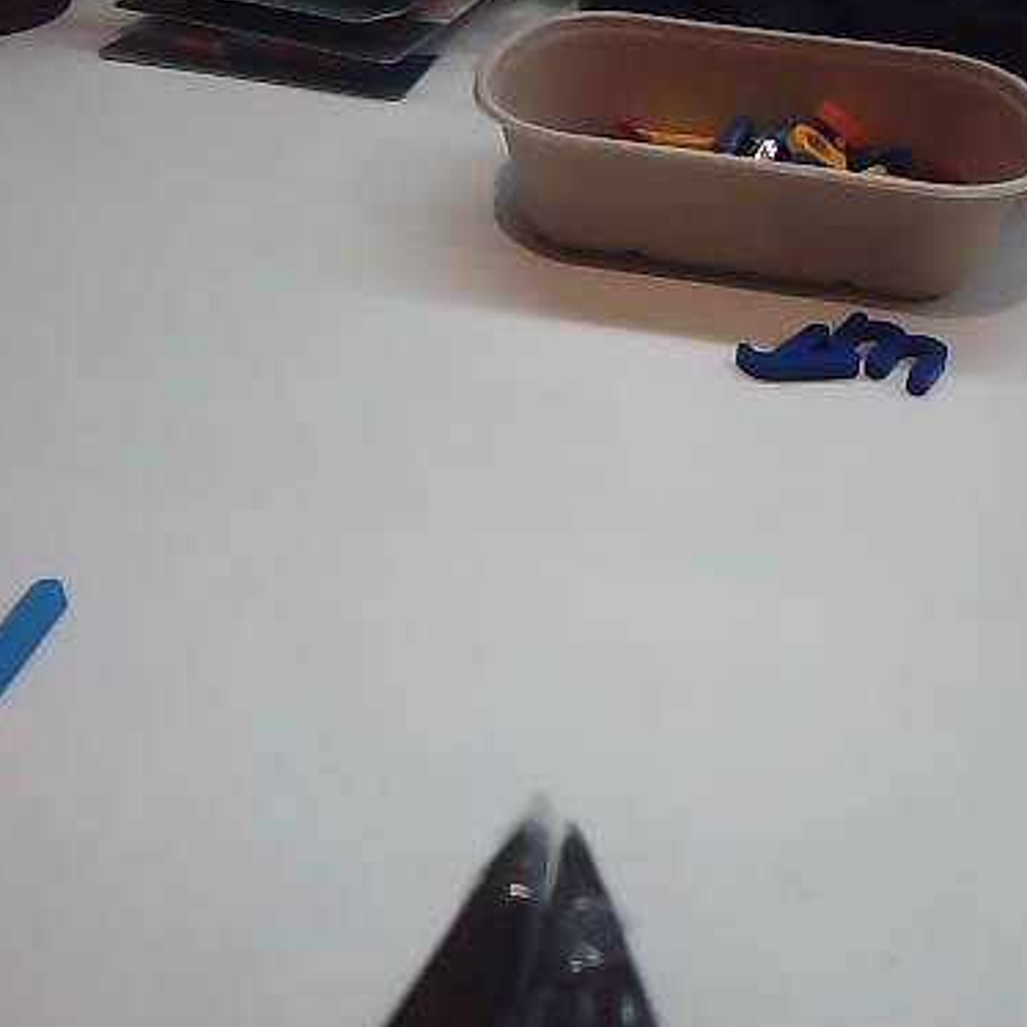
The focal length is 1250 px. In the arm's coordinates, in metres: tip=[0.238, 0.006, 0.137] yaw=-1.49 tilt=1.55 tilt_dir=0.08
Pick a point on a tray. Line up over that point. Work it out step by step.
Tray: pixel (770, 174)
Spot straight below the gripper: below the image
Gap right in the image ~ 0.039 m
Gap up in the image ~ 0.286 m
Image right, in the arm's axes = (cos(yaw), sin(yaw)) = (cos(-1.49), sin(-1.49)) = (0.081, -0.997)
Image up, in the arm's axes = (-sin(yaw), cos(yaw)) = (0.997, 0.081)
Move = gap right * image right + gap up * image up = 0.039 * (0.081, -0.997) + 0.286 * (0.997, 0.081) = (0.288, -0.016) m
New position = tip + move = (0.238, 0.006) + (0.288, -0.016) = (0.526, -0.010) m
Distance to move = sqrt(0.288**2 + (-0.016)**2) = 0.288 m
Lined up already (within 0.02 m)? 0.288 >= 0.02, so no
